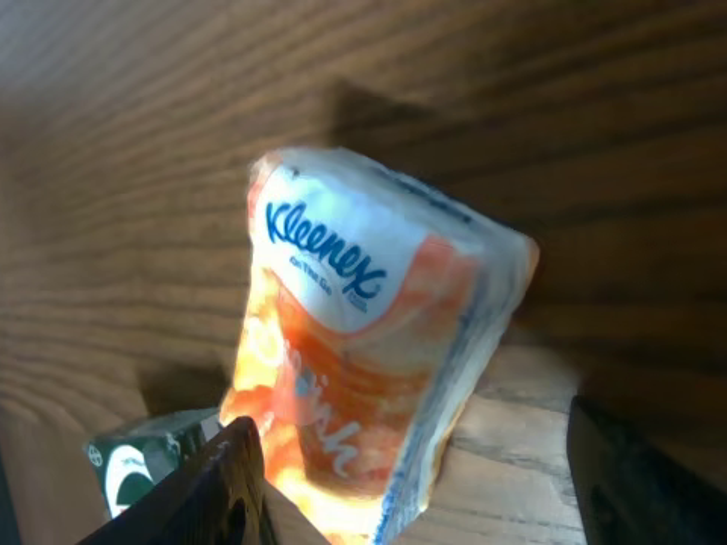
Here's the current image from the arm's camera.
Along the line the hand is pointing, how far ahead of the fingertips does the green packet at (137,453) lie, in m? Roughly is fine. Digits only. 0.05
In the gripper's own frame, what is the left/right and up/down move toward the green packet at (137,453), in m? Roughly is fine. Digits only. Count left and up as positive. 0.09, -0.05
